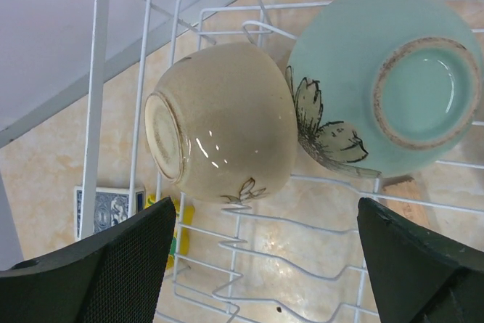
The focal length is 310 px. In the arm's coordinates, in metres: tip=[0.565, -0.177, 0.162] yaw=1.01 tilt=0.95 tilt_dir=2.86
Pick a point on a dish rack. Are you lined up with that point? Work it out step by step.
Dish rack: pixel (260, 27)
Where the gripper would land if it went straight down: (322, 191)
Offset right in the picture ≈ -0.054 m
Offset up in the picture ≈ 0.149 m
Picture right, in the arm's axes = (cos(yaw), sin(yaw)) = (cos(1.01), sin(1.01)) = (0.532, 0.847)
Picture up, in the arm's axes = (-sin(yaw), cos(yaw)) = (-0.847, 0.532)
Move = offset right · picture right + offset up · picture up = -0.054 · (0.532, 0.847) + 0.149 · (-0.847, 0.532) = (-0.155, 0.034) m
Goal = tip + move = (0.565, -0.177) + (-0.155, 0.034) = (0.410, -0.143) m
Distance to move = √((-0.155)² + 0.034²) = 0.159 m
Lined up (within 0.02 m)? 0.159 ≥ 0.02, so no
